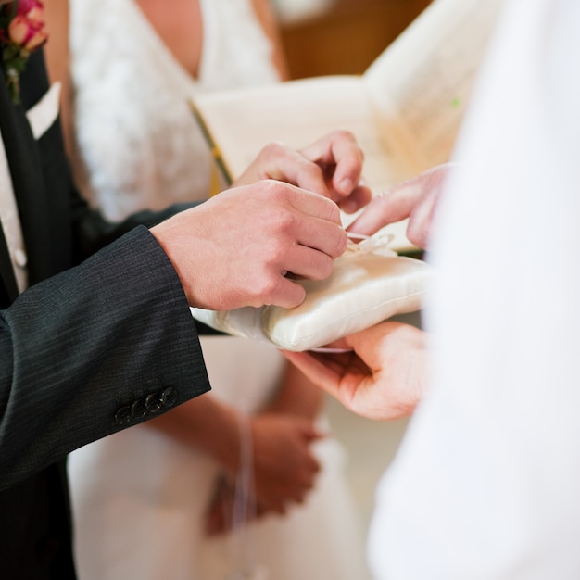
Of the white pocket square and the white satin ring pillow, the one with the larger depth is the white pocket square.
